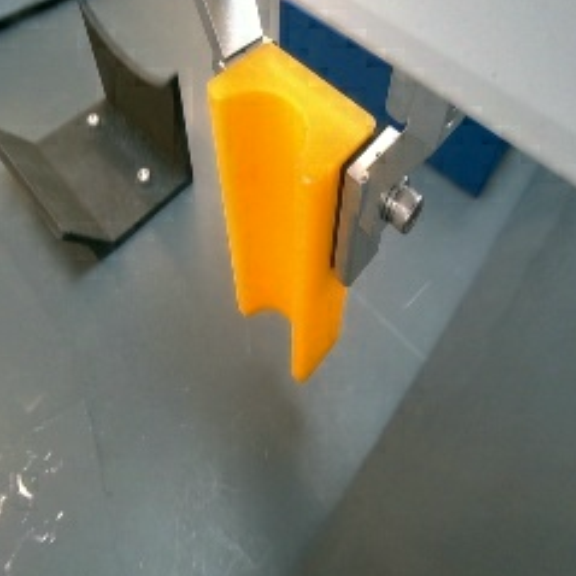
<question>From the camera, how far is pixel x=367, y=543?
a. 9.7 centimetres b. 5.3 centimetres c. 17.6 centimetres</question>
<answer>c. 17.6 centimetres</answer>
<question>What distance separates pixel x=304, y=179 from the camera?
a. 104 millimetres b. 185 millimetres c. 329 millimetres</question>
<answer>a. 104 millimetres</answer>
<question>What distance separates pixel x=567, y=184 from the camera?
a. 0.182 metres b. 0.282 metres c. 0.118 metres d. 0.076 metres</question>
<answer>b. 0.282 metres</answer>
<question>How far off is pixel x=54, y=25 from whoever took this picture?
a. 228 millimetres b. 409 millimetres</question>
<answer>b. 409 millimetres</answer>
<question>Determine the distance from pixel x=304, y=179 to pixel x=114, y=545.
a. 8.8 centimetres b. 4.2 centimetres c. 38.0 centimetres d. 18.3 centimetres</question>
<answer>d. 18.3 centimetres</answer>
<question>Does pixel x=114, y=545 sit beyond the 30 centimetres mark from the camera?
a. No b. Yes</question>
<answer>a. No</answer>
